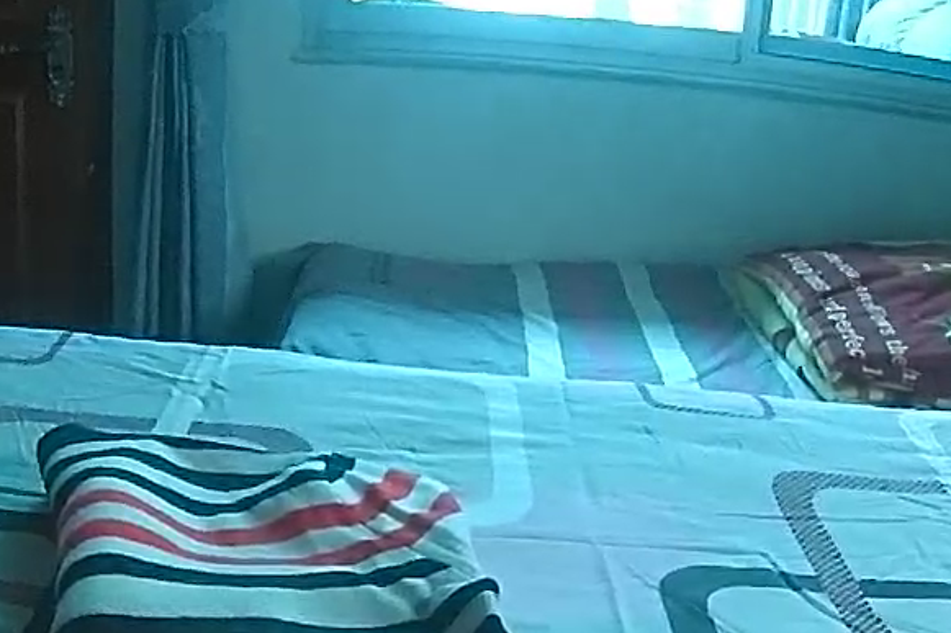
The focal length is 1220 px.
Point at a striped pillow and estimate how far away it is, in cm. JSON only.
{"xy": [254, 615], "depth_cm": 54.6}
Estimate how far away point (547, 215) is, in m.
2.276
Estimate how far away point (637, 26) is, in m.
2.169
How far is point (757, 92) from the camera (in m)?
2.183
